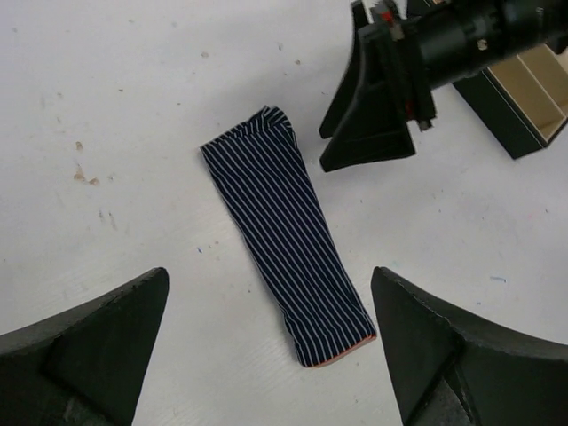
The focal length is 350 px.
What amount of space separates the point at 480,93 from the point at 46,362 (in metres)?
0.524

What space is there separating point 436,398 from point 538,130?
52.1 centimetres

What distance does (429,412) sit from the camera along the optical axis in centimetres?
9.0

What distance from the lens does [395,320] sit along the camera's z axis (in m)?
0.117

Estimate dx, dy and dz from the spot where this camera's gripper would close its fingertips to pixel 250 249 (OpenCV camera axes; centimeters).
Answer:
(-3.2, 1.0, 20.7)

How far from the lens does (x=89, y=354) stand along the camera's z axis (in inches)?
3.42

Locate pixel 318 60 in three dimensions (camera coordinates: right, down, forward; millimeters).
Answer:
(35, -190, 422)

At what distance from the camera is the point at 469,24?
236 millimetres

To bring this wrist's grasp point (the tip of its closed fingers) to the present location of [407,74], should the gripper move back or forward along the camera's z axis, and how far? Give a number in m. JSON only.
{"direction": "forward", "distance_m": 0.095}

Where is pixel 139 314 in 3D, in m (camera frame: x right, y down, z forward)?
(-0.051, 0.033, 0.117)

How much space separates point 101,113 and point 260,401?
1.062 feet

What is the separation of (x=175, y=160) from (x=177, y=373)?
0.675 feet

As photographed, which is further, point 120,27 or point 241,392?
point 120,27

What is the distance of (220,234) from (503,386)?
31.1cm

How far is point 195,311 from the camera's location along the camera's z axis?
331 millimetres

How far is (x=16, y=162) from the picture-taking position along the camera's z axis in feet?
1.026

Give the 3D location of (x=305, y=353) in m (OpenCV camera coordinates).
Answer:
(0.016, 0.134, 0.336)

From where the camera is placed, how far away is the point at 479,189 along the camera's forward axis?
1.489ft

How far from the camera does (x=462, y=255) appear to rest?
427 mm

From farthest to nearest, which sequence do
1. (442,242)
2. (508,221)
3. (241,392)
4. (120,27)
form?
(508,221) → (442,242) → (120,27) → (241,392)

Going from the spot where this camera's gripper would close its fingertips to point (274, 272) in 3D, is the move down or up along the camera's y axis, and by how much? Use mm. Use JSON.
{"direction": "down", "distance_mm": 33}

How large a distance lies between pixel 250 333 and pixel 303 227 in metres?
0.119

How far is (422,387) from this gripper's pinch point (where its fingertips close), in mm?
74

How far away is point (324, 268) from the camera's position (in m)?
0.363

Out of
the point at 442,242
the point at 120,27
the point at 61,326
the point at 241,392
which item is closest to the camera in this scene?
the point at 61,326

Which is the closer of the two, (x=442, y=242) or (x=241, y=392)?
(x=241, y=392)

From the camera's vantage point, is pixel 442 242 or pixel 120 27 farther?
pixel 442 242
